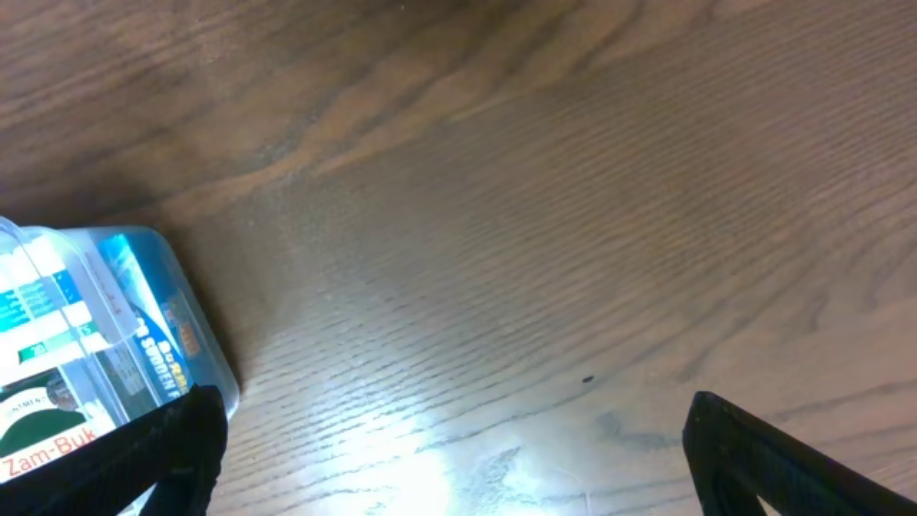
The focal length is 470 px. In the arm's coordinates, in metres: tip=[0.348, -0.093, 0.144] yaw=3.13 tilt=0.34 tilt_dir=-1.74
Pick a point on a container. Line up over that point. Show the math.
Container: at (109, 346)
Where the gripper would land: (440, 293)
Gap right in the image ≈ -0.141 m
Gap up in the image ≈ -0.014 m
Image right, in the arm's axes = (cos(yaw), sin(yaw)) = (cos(3.13), sin(3.13)) = (-1.000, 0.012)
Image up, in the arm's axes = (-sin(yaw), cos(yaw)) = (-0.012, -1.000)
Move = gap right × image right + gap up × image up = -0.141 × (-1.000, 0.012) + (-0.014) × (-0.012, -1.000) = (0.141, 0.012) m
Goal = tip + move = (0.348, -0.093) + (0.141, 0.012) = (0.489, -0.081) m
Distance to move = √(0.141² + 0.012²) = 0.142 m
Lined up before moving (within 0.02 m)? 0.142 ≥ 0.02, so no
